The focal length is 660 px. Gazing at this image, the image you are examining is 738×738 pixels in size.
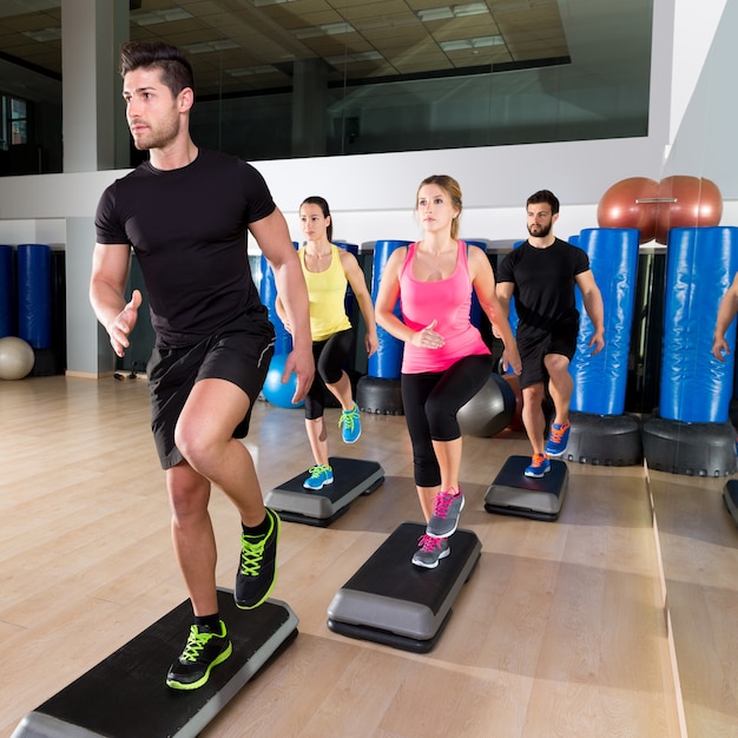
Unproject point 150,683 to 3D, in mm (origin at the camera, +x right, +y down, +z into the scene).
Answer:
(-595, 855, 1809)

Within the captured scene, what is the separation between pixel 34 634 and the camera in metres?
2.26

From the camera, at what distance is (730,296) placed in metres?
1.26

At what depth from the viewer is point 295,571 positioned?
9.25 ft

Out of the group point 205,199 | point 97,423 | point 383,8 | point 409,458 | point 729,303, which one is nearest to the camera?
point 729,303

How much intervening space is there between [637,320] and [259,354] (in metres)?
5.05

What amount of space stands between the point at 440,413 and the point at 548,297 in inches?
61.0

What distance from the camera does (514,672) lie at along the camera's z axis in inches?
82.2

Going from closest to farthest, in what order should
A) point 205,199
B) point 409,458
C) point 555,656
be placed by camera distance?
point 205,199, point 555,656, point 409,458

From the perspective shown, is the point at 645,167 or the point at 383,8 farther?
the point at 383,8

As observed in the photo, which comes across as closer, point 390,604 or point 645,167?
point 390,604

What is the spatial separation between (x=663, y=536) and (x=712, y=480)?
120cm

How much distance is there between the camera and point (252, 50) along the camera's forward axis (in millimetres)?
7980

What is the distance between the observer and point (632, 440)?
4.59 m

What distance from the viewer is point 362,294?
3600 millimetres

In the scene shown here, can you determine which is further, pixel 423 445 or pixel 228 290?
pixel 423 445

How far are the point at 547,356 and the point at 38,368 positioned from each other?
6.76m

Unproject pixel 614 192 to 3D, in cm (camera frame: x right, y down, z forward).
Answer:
(185, -132, 499)

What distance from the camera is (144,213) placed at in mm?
1737

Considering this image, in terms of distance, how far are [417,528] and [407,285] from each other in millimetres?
1053

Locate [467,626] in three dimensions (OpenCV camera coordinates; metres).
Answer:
(0.35, 0.92, 2.37)

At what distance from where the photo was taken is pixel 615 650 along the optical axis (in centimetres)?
223

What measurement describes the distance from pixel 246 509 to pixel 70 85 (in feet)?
25.4
